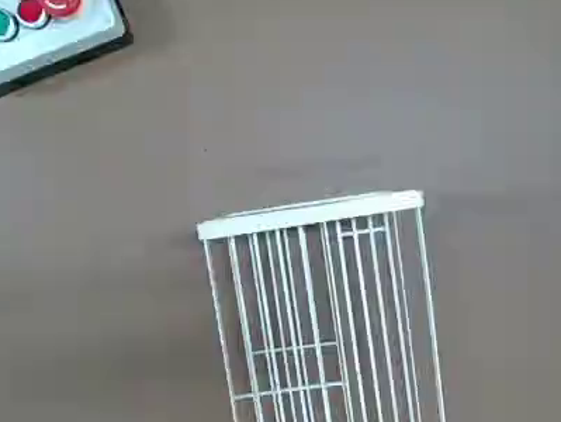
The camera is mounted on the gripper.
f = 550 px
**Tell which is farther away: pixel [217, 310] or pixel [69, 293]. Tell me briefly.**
Looks like pixel [69, 293].

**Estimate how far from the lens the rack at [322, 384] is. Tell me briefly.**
The camera is 52.1 cm from the rack at [322, 384].

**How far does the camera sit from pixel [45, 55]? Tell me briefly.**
Somewhere near 54.7 cm.

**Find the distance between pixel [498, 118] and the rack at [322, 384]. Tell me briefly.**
Best guess: 33.9 cm.

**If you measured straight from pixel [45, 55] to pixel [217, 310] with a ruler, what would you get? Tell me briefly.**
I get 29.9 cm.

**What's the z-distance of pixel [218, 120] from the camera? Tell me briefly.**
I'd say 60.0 cm.

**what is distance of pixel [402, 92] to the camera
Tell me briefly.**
Estimated at 59.1 cm.

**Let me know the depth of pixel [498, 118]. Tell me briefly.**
Approximately 58.7 cm.

